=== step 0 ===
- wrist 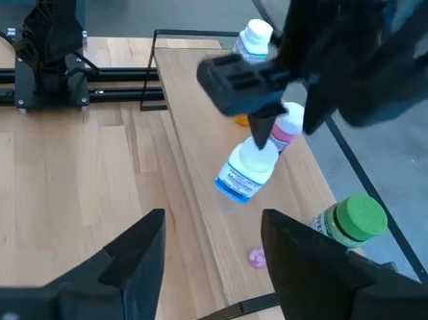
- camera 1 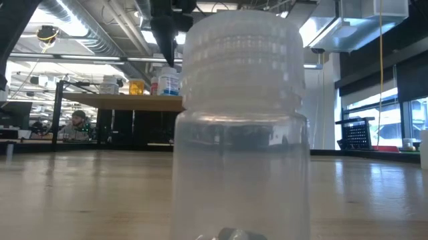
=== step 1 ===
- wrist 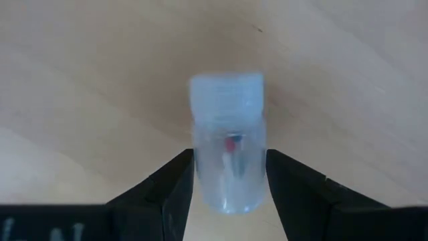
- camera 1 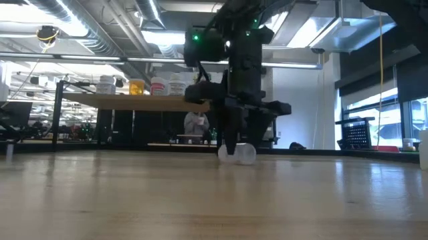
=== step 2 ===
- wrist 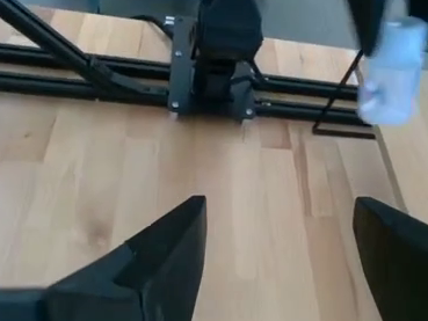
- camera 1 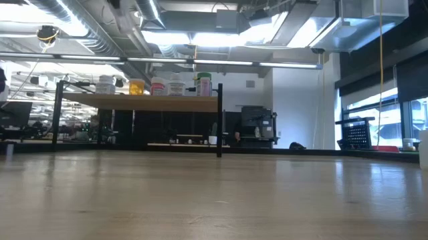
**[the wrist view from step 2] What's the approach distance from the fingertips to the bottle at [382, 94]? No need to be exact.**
127 millimeters.

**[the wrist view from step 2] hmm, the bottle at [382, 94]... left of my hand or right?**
The bottle at [382, 94]? right.

